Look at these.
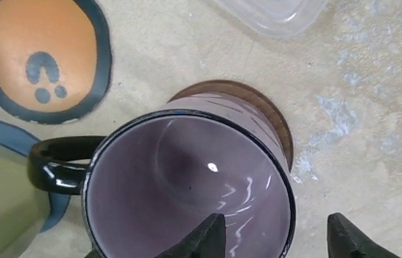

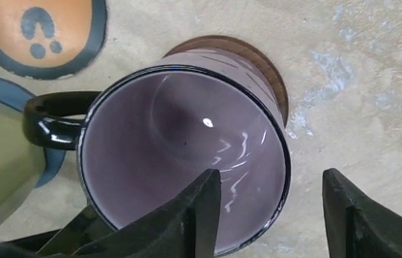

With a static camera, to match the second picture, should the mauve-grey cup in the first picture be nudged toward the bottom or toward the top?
Toward the top

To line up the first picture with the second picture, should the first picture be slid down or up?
Up

